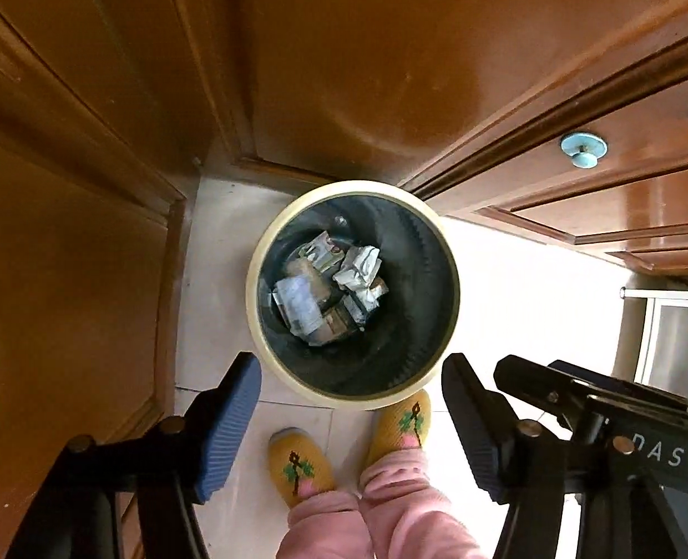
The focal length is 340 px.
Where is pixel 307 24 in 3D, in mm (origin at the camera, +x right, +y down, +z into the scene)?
(-20, -138, 148)

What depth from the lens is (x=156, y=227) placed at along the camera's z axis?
334mm

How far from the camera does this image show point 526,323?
2.124ft

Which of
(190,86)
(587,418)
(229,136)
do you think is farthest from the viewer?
(229,136)

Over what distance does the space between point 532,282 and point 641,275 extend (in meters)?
0.50

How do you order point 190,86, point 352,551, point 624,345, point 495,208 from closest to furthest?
1. point 190,86
2. point 352,551
3. point 495,208
4. point 624,345

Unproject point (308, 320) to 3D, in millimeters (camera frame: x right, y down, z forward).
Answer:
(-52, 60, 496)

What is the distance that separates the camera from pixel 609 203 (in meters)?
0.32

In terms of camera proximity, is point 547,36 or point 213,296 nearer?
point 547,36

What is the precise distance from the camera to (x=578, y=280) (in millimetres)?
686

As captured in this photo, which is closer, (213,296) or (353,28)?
(353,28)

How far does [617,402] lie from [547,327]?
67.8 centimetres

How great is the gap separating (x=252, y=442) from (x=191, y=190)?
422 millimetres

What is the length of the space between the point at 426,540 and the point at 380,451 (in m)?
0.21

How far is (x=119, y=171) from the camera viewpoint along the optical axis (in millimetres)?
218

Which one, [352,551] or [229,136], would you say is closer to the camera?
[229,136]

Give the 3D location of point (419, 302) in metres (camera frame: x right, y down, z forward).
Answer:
(0.100, 0.030, 0.448)

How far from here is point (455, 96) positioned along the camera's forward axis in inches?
7.66

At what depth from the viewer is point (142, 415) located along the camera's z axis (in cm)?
33.6

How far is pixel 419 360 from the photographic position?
39.0 centimetres

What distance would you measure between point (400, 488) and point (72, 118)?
1.929 feet

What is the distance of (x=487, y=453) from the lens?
63 millimetres

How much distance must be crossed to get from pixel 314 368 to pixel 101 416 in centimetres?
27.6
